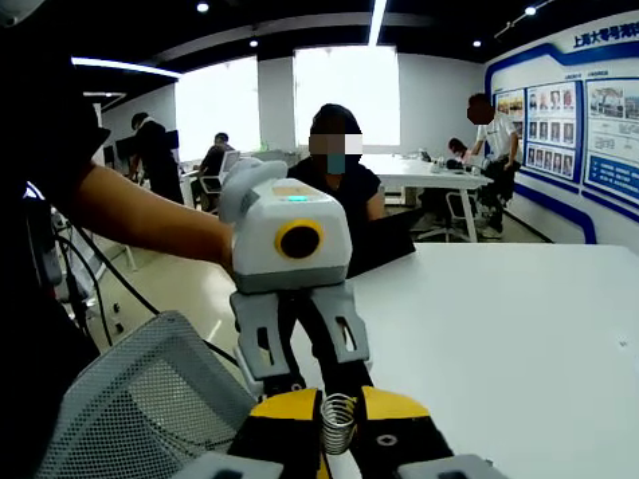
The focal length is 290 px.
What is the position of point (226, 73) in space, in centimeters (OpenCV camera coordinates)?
(-173.6, -302.5, 431.4)

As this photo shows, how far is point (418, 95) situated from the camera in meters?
4.037

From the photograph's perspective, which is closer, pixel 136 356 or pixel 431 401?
pixel 136 356

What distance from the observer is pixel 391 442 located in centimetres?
6.2

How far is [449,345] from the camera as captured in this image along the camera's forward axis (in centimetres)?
36.3

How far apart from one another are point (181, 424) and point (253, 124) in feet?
16.466

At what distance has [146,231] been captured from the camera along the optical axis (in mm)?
259

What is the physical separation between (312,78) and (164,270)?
3.695m

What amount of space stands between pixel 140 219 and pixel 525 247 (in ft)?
2.895

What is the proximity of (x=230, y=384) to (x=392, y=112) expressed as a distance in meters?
4.718

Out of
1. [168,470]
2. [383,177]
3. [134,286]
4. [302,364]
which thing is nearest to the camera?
[168,470]

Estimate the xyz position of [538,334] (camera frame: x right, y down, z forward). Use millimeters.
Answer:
(357, 152, 341)

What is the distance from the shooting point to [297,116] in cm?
446.1

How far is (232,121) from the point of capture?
181.67 inches

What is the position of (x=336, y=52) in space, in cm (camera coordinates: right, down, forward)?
(21.5, -313.7, 400.5)

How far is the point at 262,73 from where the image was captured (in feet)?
14.008

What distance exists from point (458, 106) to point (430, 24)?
152.5 cm

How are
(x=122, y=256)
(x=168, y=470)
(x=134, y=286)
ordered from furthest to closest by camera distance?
(x=122, y=256), (x=134, y=286), (x=168, y=470)

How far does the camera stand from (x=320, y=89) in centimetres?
425.7

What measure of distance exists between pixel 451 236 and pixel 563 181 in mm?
1527

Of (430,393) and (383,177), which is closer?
(430,393)

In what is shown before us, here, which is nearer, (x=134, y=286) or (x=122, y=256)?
(x=134, y=286)

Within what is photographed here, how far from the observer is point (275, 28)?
10.590ft
